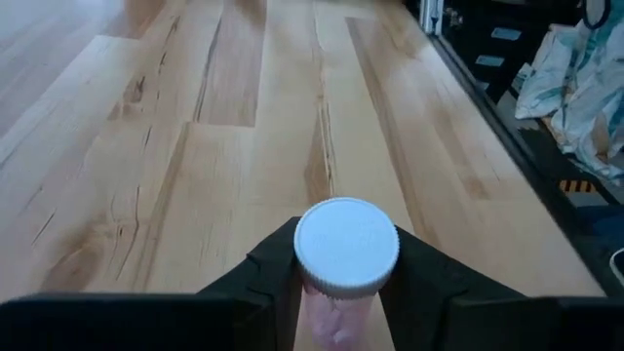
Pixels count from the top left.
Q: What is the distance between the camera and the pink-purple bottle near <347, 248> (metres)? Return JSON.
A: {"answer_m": 0.08}
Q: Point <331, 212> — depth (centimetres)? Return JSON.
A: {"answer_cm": 8}
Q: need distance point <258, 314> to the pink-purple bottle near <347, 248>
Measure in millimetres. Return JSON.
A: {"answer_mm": 37}
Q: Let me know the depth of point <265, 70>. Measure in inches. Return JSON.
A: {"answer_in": 10}
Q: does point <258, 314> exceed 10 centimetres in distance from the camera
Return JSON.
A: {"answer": false}
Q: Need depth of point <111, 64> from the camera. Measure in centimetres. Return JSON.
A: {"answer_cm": 23}
